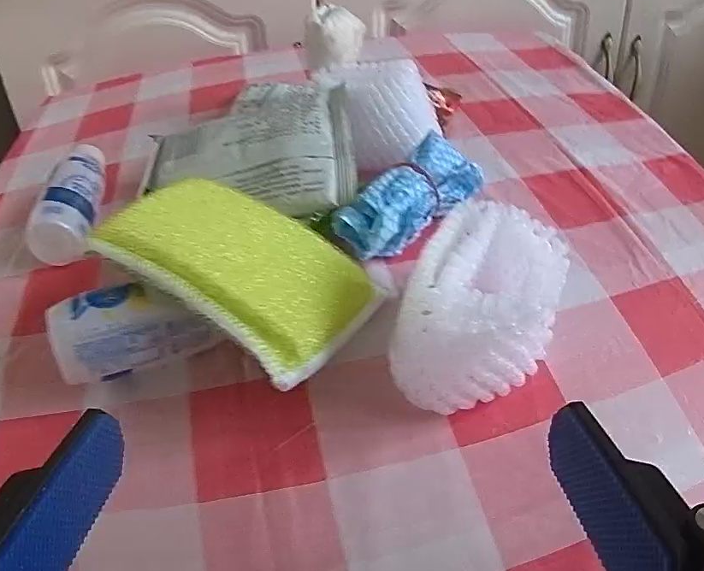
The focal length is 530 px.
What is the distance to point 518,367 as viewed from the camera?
0.687 ft

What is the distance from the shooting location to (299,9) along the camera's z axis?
1.743 feet

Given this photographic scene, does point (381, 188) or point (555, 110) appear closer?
point (381, 188)

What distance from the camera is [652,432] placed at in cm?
20.7

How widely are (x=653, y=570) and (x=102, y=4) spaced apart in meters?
0.64

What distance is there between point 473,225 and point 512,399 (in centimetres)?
8.1

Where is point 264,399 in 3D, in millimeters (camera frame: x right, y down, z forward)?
(-39, 52, 233)

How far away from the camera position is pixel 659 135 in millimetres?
382

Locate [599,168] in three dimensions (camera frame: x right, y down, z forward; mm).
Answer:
(181, -84, 348)

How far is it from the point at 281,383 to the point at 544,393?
0.12 meters

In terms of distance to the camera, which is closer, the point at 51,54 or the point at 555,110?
the point at 555,110

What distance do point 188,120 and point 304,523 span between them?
35.3cm

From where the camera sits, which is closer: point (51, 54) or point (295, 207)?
point (295, 207)

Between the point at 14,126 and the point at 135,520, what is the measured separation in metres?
0.73

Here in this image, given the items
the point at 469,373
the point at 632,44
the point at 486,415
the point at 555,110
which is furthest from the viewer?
the point at 632,44

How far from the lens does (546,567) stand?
17.2cm

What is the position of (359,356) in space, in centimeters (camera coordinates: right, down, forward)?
(0.4, 3.3, 24.7)

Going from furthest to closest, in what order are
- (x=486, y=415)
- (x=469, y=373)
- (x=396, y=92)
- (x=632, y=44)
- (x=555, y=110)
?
(x=632, y=44) → (x=555, y=110) → (x=396, y=92) → (x=486, y=415) → (x=469, y=373)

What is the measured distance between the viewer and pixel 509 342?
193 mm

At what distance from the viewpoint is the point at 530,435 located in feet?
0.70

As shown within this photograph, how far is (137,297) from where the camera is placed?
21.8 cm

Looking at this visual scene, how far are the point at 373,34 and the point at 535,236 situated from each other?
1.469ft

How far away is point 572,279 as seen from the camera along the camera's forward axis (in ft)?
0.90
